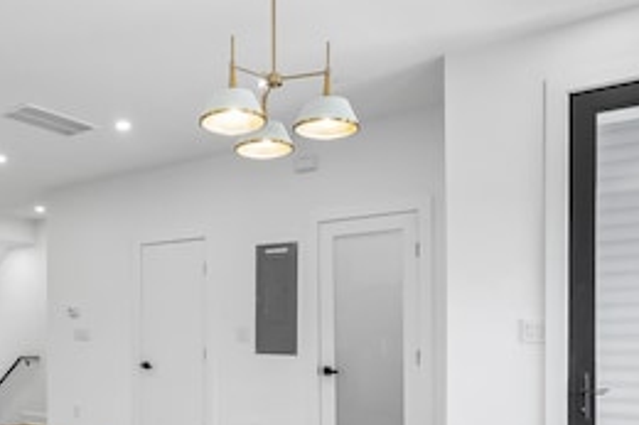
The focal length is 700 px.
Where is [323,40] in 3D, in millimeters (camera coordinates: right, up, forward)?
(-22, 929, 4126)

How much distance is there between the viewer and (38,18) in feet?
11.7

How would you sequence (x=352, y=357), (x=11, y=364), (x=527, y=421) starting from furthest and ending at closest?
(x=11, y=364), (x=352, y=357), (x=527, y=421)

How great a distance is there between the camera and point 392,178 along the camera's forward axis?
5.55 meters

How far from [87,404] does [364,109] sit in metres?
4.10

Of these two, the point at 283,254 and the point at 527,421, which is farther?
the point at 283,254

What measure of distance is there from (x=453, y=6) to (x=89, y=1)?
180cm

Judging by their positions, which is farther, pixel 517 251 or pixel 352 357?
pixel 352 357

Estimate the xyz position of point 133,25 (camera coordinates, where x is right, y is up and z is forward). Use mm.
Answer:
(-1007, 977, 3761)

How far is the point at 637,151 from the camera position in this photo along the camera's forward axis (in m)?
3.97

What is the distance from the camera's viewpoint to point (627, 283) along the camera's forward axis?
12.7ft

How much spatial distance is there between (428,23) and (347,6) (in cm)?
50

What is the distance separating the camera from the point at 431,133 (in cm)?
543

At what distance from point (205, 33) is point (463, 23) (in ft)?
4.45

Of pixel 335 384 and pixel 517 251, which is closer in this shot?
pixel 517 251

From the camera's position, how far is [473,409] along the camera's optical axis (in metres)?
4.07

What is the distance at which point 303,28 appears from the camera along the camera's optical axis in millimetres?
3950

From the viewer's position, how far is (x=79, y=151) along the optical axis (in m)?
6.02

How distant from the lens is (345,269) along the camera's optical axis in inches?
223

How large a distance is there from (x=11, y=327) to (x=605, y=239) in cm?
796

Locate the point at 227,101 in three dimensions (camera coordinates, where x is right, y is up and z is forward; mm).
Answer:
(-369, 409, 2719)

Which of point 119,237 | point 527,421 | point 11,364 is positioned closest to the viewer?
point 527,421

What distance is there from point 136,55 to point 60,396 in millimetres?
4455
